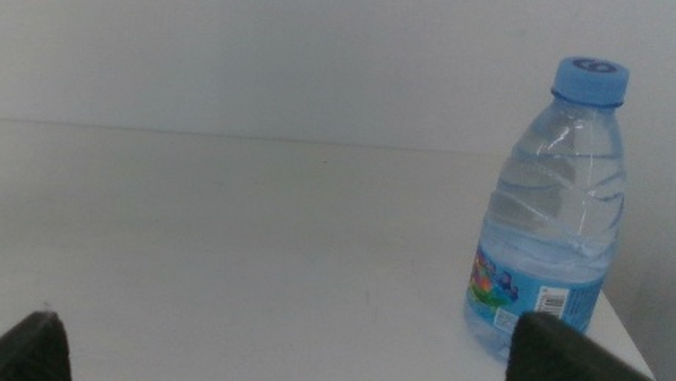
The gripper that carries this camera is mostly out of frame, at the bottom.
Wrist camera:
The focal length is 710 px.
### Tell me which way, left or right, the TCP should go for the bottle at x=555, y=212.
right

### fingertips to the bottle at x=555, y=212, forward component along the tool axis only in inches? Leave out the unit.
9.0

